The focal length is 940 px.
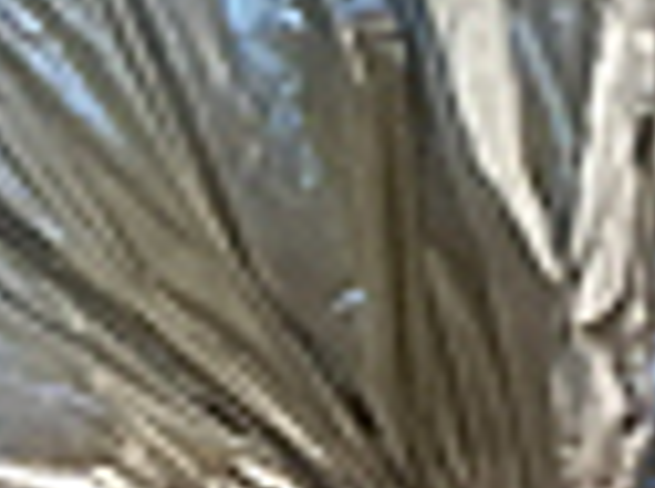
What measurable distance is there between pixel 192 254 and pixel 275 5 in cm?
3.7

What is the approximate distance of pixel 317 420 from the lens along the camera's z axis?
13.3 cm

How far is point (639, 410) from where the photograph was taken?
125mm

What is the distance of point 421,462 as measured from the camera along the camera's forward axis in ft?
0.429

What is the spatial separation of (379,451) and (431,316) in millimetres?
21

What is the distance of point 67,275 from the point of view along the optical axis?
139 millimetres

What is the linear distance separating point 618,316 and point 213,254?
57 mm

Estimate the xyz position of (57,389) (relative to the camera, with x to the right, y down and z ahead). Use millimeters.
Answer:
(-40, 21, 140)

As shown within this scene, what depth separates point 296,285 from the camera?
0.132 m

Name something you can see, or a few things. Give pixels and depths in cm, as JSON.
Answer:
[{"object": "trash bag", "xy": [140, 244], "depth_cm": 13.8}]

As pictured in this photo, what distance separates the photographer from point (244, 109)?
135mm

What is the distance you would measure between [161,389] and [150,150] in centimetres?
3.5

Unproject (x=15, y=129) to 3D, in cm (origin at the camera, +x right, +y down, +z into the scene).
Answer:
(-4.7, -1.7, 14.4)

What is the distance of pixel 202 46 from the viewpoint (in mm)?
135

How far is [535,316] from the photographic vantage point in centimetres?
12.3
